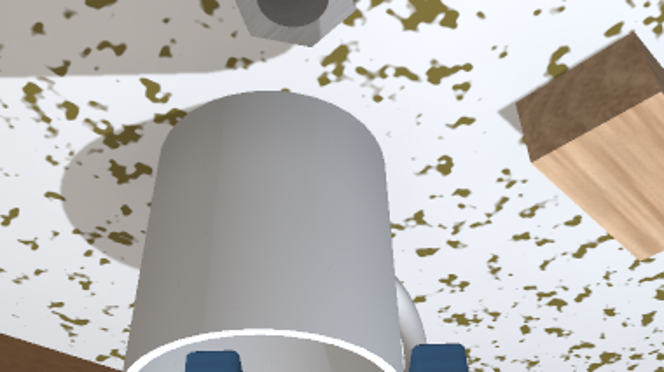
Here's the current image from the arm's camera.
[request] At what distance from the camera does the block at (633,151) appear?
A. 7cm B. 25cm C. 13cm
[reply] B. 25cm
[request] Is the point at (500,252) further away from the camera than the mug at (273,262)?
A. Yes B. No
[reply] A. Yes
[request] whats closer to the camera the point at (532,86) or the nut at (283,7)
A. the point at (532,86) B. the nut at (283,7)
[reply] B. the nut at (283,7)
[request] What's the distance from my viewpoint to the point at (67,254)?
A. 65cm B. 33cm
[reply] B. 33cm
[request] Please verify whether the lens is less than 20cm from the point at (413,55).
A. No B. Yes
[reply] A. No
